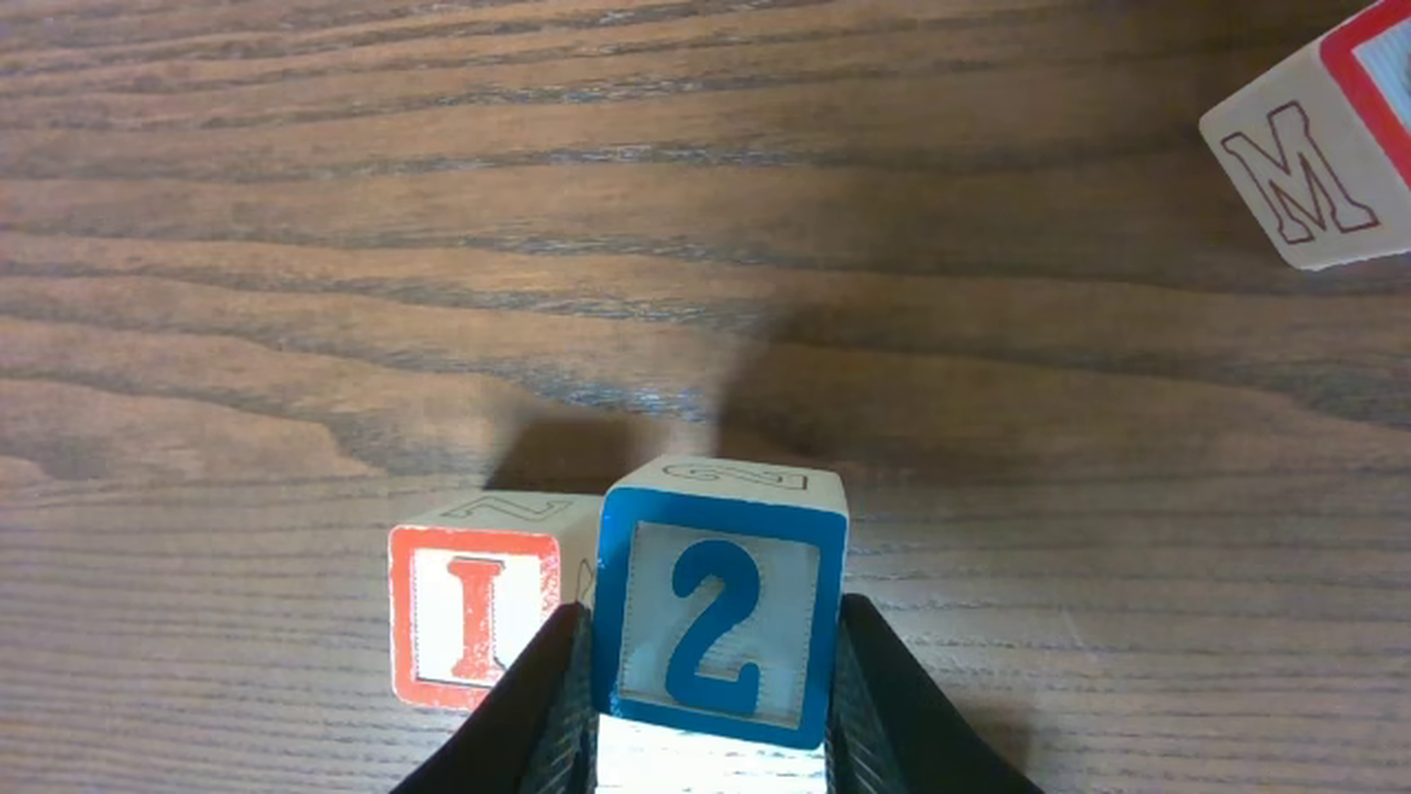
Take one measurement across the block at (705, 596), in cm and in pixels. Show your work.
Actual size ≈ 2.8 cm
Opposite edges: (598, 584), (837, 612)
Size in pixels = √((837 - 598)² + (612 - 584)²) = 241 px
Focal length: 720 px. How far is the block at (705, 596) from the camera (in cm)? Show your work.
Distance from the camera = focal length × actual size / size in pixels = 720 × 2.8 / 241 = 8.4 cm
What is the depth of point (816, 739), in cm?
8.1
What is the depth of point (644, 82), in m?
0.13
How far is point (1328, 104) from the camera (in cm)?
8.9
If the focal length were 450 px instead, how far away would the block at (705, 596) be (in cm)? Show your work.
Distance from the camera = focal length × actual size / size in pixels = 450 × 2.8 / 241 = 5.2 cm
